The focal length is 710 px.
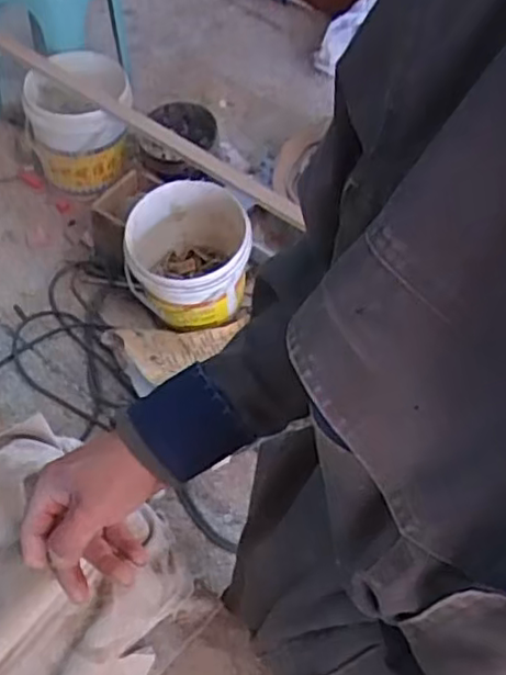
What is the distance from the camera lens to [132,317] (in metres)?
1.832

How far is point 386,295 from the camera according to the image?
284 millimetres

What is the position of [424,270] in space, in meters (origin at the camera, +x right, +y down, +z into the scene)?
(0.061, -0.023, 0.276)

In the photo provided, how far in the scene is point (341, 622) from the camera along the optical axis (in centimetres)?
44.2

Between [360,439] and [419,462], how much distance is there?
0.025 m

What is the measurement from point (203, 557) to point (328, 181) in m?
1.228

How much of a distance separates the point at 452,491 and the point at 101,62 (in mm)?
2015

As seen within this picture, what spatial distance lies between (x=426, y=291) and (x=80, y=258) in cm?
179.7

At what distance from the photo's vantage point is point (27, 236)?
2037 mm

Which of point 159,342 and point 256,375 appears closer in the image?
point 256,375

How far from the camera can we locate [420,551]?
0.293 metres

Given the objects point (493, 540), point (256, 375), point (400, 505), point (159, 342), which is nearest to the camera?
point (493, 540)

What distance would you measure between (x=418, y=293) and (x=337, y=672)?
27.3 cm

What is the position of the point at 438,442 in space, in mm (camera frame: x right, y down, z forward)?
(71, 42, 285)

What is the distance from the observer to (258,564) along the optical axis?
1.827ft

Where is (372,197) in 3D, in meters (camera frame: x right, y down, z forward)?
(0.052, -0.062, 0.343)

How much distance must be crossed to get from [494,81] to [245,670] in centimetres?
47.9

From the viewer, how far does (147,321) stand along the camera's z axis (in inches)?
71.72

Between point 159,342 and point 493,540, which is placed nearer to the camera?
point 493,540

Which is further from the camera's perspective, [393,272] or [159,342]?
[159,342]

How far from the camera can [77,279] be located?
1.927m

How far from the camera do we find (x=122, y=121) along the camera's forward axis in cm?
201.1

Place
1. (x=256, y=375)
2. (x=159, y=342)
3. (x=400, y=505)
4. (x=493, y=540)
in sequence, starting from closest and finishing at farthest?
(x=493, y=540)
(x=400, y=505)
(x=256, y=375)
(x=159, y=342)
